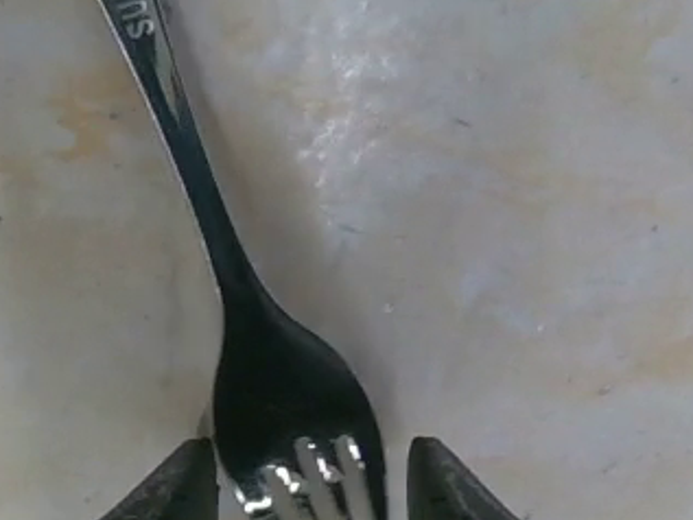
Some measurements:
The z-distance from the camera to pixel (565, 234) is 15 cm.
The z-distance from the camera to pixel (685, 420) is 17 cm.
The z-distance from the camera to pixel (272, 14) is 13 cm.
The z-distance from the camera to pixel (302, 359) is 14 cm.
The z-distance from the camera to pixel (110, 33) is 12 cm.
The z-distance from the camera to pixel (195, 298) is 14 cm.
